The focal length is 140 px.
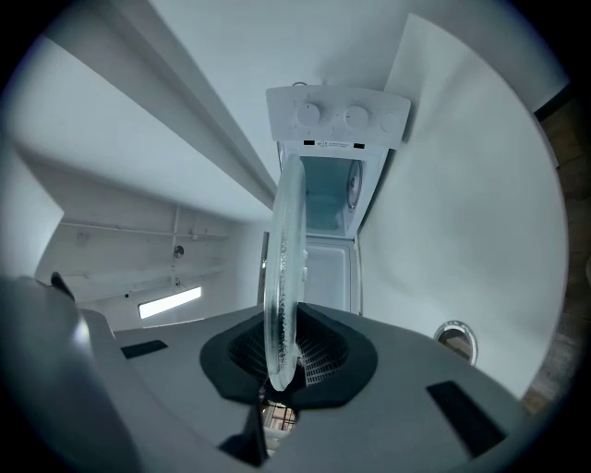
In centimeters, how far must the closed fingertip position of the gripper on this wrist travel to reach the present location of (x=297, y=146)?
29.3

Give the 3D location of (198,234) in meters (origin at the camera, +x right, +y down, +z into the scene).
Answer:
(-1.965, -0.044, 2.492)

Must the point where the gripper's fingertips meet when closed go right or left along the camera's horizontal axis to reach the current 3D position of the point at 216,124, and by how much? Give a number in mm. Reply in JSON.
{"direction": "left", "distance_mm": 384}

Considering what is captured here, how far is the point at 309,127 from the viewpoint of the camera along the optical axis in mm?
210

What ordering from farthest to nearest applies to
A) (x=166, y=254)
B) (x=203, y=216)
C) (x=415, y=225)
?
(x=203, y=216) > (x=166, y=254) > (x=415, y=225)

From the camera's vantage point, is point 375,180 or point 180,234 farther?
point 180,234

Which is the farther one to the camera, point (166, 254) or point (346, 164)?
point (166, 254)

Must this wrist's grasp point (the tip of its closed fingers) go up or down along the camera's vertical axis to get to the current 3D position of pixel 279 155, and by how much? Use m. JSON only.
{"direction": "up", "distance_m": 0.236}

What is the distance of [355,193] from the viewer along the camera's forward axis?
429mm

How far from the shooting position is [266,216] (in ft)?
7.64

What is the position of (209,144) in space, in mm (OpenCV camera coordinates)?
(-438, -467, 568)

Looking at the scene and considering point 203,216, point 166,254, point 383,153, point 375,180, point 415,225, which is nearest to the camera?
point 415,225

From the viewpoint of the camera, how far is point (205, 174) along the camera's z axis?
2.530ft

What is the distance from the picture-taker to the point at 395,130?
175 millimetres

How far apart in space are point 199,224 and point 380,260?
3082 mm

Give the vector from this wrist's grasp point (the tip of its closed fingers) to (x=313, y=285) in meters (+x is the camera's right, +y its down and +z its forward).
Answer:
(0.064, 0.102, 0.313)

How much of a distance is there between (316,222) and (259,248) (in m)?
3.15

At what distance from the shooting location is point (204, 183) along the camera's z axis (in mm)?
934

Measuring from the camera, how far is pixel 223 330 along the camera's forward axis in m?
0.06

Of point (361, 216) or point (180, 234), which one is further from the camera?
point (180, 234)

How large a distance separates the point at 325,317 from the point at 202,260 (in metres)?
3.58

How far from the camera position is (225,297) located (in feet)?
11.44

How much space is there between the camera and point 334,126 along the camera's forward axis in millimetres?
198

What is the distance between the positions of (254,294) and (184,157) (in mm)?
3516

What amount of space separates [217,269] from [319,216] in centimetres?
365.6

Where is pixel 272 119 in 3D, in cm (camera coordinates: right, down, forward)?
(-4.0, -20.7, 20.3)

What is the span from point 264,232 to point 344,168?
317.1 centimetres
